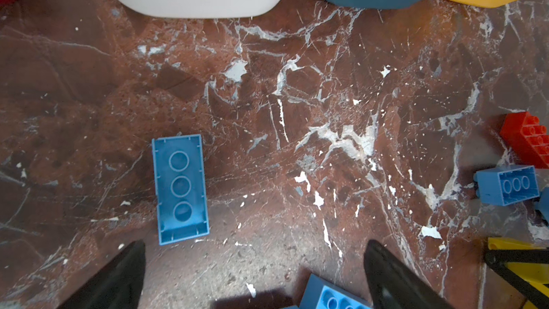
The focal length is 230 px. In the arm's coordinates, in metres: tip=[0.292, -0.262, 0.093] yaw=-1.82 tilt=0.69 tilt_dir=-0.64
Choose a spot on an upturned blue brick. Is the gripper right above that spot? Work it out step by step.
Upturned blue brick: pixel (180, 187)
Spot straight below the gripper: (217, 215)
Offset right in the picture ~ -0.028 m
Offset up in the picture ~ 0.021 m
Picture right, in the arm's axes = (cos(yaw), sin(yaw)) = (cos(-1.82), sin(-1.82)) = (-0.247, -0.969)
Picture up, in the arm's axes = (-sin(yaw), cos(yaw)) = (0.969, -0.247)
Move = offset right * picture right + offset up * picture up = -0.028 * (-0.247, -0.969) + 0.021 * (0.969, -0.247) = (0.027, 0.022) m
New position = tip + move = (0.292, -0.262) + (0.027, 0.022) = (0.319, -0.240) m
Distance to move = sqrt(0.027**2 + 0.022**2) = 0.035 m
Lined up (within 0.02 m)? 0.035 >= 0.02, so no
